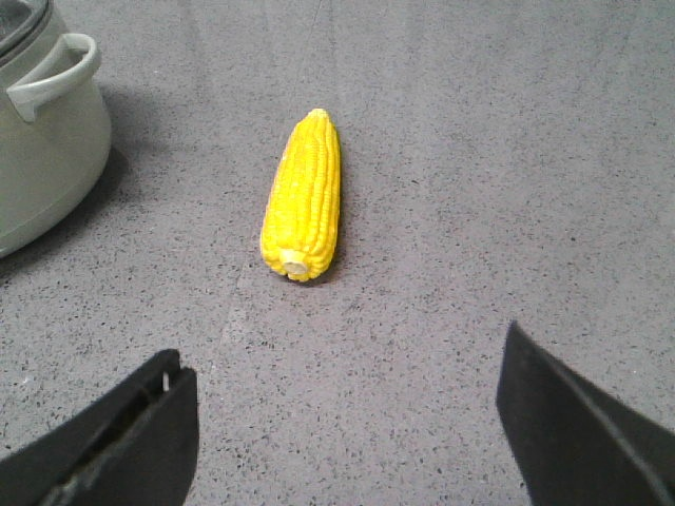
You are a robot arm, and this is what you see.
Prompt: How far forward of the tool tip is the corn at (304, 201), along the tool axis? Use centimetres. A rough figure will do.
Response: That'd be 24cm.

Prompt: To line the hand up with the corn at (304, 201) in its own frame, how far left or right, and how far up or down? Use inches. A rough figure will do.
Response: It's 1in to the left and 1in down in the gripper's frame.

